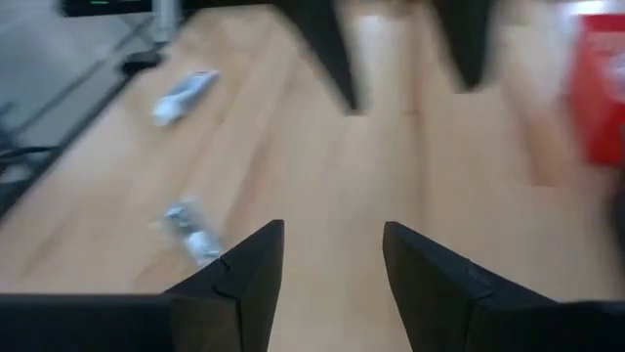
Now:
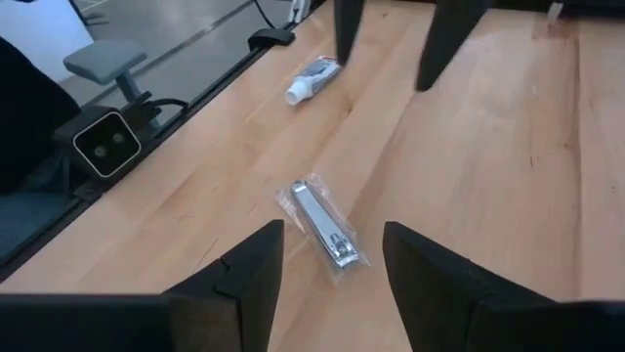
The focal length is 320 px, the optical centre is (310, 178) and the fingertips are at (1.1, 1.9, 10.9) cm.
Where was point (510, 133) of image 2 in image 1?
[364, 113]
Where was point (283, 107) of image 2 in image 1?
[157, 130]
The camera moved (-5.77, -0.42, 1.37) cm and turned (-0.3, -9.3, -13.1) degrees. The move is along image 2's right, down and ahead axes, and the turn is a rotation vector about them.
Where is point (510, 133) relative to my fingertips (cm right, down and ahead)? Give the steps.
Same point in image 1: (364, 113)
Lens distortion: small
With the camera's turn undone = (364, 113) rotated by (0.3, 9.3, 13.1) degrees = (434, 129)
Parallax in x = 434 - 510 = -76 px
Pixels from centre = 434 - 310 = 124 px
Depth = (focal length × move right - pixels from centre × move ahead) / parallax = (320 × (-5.77) - 124 × 1.37) / (-76) = (-1846.4 - 169.88) / (-76) = -2016.28 / (-76) = 26.5 cm
Right of the camera ≈ 16.7 cm
Down from the camera ≈ -3.8 cm
Offset = (right, down, depth) - fingertips = (16.7, -3.8, 26.5) - (1.1, 1.9, 10.9) = (15.6, -5.7, 15.6) cm
If I closed now, would that point be between the fingertips? no
